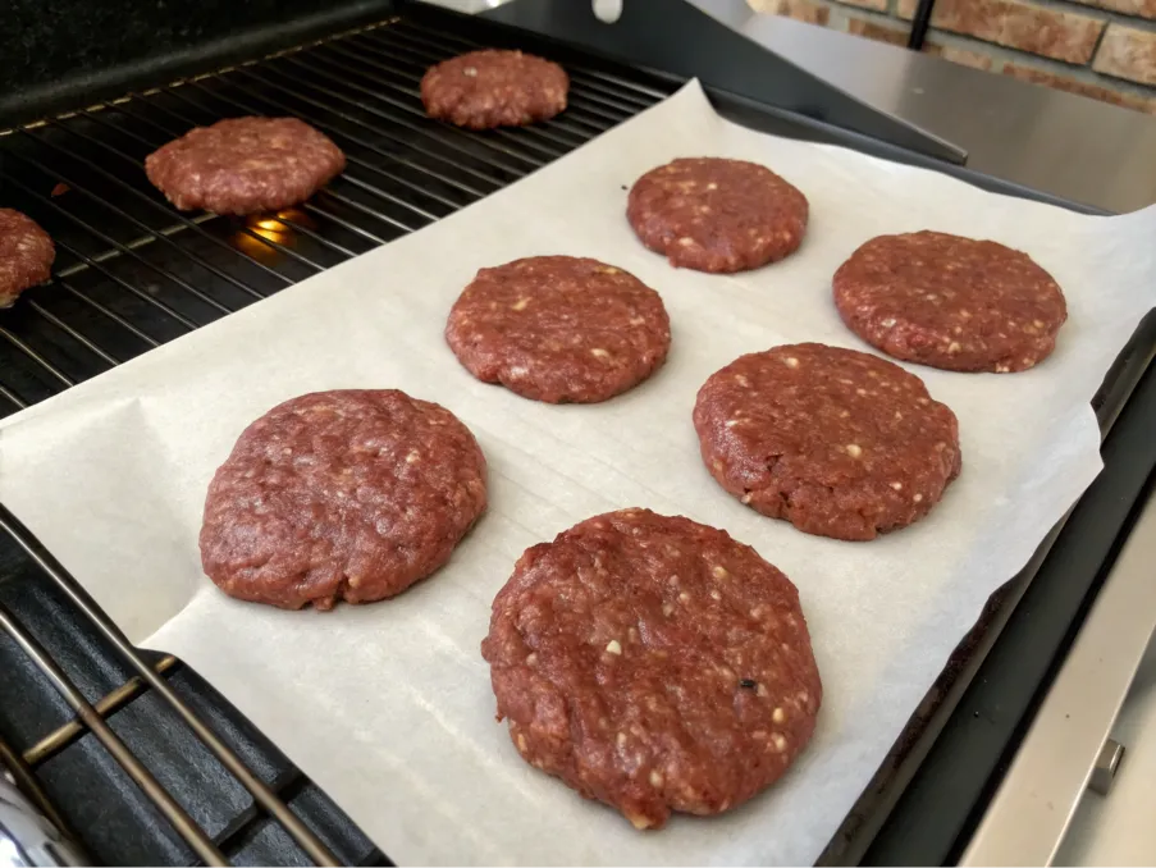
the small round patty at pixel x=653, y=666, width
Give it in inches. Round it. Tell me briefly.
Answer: 4 inches wide.
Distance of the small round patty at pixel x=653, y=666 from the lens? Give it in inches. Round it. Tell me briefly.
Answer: It's roughly 15 inches from the lens.
